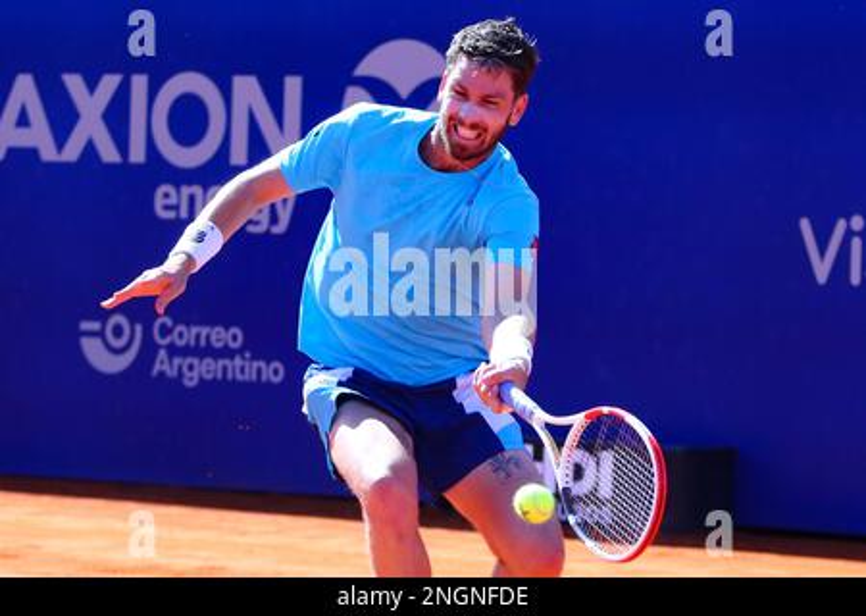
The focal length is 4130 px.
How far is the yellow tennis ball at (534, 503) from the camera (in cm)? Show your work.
Opposite edges: (512, 503), (556, 503)
Actual size ≈ 9.1 cm
Size in the image = 556 - 512 = 44 px
Distance from the camera = focal length * actual size / size in the image = 4130 * 9.1 / 44 = 854.2 cm
